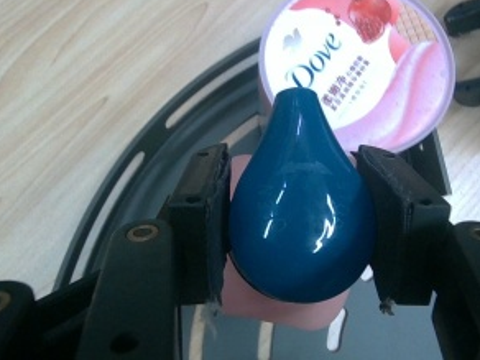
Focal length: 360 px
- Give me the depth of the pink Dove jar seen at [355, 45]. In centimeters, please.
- Roughly 17.5 cm.
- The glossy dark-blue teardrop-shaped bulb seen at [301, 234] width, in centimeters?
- It measures about 3.5 cm.
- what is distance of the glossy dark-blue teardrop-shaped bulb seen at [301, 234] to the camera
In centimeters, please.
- 8.6 cm from the camera.
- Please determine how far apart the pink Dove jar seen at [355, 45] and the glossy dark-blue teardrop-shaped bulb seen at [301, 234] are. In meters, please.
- Somewhere around 0.122 m.
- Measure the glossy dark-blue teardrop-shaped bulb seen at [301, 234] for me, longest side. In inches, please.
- Best guess, 2.2 in.
